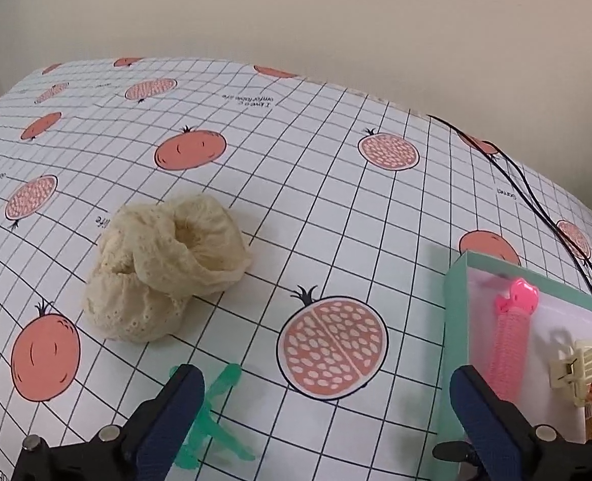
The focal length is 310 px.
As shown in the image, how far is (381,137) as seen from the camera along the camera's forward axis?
0.318 m

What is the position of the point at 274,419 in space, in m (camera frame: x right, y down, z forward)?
(-0.013, 0.095, 0.147)

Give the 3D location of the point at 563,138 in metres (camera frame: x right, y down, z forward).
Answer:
(0.389, -0.172, 0.322)

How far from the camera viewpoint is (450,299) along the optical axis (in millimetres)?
192

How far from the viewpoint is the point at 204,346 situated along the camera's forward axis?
16.9 cm

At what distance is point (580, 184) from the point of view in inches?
13.68

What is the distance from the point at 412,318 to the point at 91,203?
0.273 metres

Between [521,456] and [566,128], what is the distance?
0.484 metres

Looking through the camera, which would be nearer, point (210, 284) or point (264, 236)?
point (210, 284)

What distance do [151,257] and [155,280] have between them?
0.040 ft

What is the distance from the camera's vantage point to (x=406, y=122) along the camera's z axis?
35.0 cm

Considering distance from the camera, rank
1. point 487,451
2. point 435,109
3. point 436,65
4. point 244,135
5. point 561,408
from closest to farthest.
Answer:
point 487,451 < point 561,408 < point 244,135 < point 436,65 < point 435,109

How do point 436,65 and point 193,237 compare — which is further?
point 436,65

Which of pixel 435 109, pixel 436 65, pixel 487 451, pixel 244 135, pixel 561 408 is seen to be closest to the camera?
pixel 487 451

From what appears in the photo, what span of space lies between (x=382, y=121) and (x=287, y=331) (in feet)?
0.905

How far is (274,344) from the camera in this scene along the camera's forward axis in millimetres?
174

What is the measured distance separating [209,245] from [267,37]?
1.299ft

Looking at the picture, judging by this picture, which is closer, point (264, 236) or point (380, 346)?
point (380, 346)

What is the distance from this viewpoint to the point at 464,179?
0.295 m

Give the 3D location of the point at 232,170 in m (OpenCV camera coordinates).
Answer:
(-0.055, -0.061, 0.262)

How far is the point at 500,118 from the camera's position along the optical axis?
0.360m

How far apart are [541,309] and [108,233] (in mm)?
342

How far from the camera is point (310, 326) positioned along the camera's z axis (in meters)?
0.183
